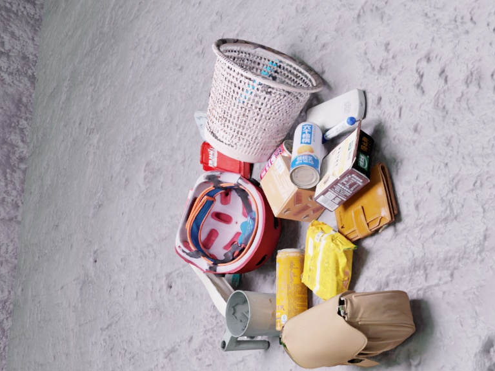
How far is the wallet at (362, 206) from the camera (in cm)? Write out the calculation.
Edges: (389, 172), (338, 230)
Physical size across the view ~ 13.2 cm
Size in pixels = sqrt((389 - 338)**2 + (230 - 172)**2) = 77 px
Focal length ~ 590 px
Depth = focal length * physical size / size in pixels = 590 * 13.2 / 77 = 101.1 cm
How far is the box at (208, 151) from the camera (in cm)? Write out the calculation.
Edges: (194, 113), (250, 177)
Physical size across the view ~ 19.7 cm
Size in pixels = sqrt((250 - 194)**2 + (177 - 113)**2) = 85 px
Depth = focal length * physical size / size in pixels = 590 * 19.7 / 85 = 136.7 cm
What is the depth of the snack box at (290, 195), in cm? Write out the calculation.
Edges: (275, 160), (317, 219)
Physical size across the view ~ 13.5 cm
Size in pixels = sqrt((317 - 275)**2 + (219 - 160)**2) = 72 px
Depth = focal length * physical size / size in pixels = 590 * 13.5 / 72 = 110.6 cm
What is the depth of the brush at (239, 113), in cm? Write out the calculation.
Edges: (209, 113), (263, 114)
Physical size across the view ~ 12.3 cm
Size in pixels = sqrt((263 - 209)**2 + (114 - 113)**2) = 54 px
Depth = focal length * physical size / size in pixels = 590 * 12.3 / 54 = 134.4 cm
